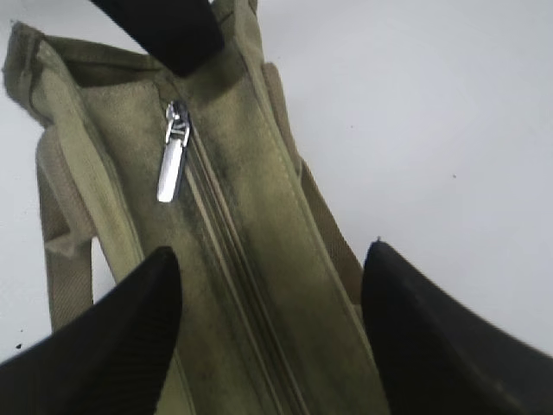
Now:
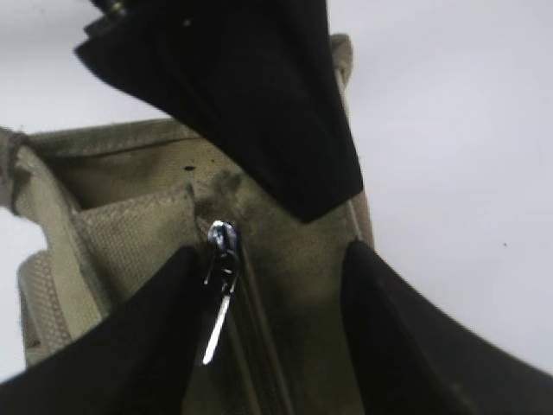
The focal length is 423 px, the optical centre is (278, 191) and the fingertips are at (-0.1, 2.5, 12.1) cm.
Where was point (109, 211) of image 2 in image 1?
[101, 91]
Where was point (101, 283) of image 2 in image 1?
[98, 134]
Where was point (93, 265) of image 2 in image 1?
[93, 121]
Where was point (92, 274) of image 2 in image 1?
[92, 127]
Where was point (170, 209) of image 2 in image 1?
[142, 93]
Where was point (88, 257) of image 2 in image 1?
[89, 115]
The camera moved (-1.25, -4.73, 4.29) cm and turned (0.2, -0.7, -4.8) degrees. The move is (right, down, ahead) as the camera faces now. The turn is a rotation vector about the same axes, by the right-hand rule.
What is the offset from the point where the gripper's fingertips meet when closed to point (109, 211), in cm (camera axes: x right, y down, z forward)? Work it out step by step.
Match in image 1: (101, 91)
Lens distortion: small
Without the rotation = (101, 91) rotated by (-0.2, 0.7, 4.8) degrees = (116, 79)
Shift in y = 79 - 211 = -132 px
Pixels from centre = 79 - 191 = -112 px
Depth = (focal length · move down - pixels from centre · move ahead) / shift = (423 · (-4.73) - (-112) · 4.29) / (-132) = (-2000.79 - (-480.48)) / (-132) = -1520.31 / (-132) = 11.5 cm
Right of the camera = (x - centre x) · depth / focal length = (109 - 278) · 11.5 / 423 = -4.6 cm
Down from the camera = (y - centre y) · depth / focal length = (211 - 191) · 11.5 / 423 = 0.5 cm
From the fingertips = (right, down, depth) - fingertips = (-4.6, 0.5, 11.5) - (-0.1, 2.5, 12.1) = (-4.5, -2.0, -0.6) cm
Between the fingers? no
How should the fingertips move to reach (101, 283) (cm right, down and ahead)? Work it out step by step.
Match in image 1: (98, 134)
Lens distortion: small
Without the rotation = (98, 134) rotated by (-0.2, 0.7, 4.8) degrees = (109, 121)
Shift in y = 121 - 283 = -162 px
Pixels from centre = 121 - 191 = -70 px
Depth = (focal length · move down - pixels from centre · move ahead) / shift = (423 · (-4.73) - (-70) · 4.29) / (-162) = (-2000.79 - (-300.3)) / (-162) = -1700.49 / (-162) = 10.5 cm
Right of the camera = (x - centre x) · depth / focal length = (101 - 278) · 10.5 / 423 = -4.4 cm
Down from the camera = (y - centre y) · depth / focal length = (283 - 191) · 10.5 / 423 = 2.3 cm
From the fingertips = (right, down, depth) - fingertips = (-4.4, 2.3, 10.5) - (-0.1, 2.5, 12.1) = (-4.3, -0.2, -1.6) cm
Between the fingers? maybe
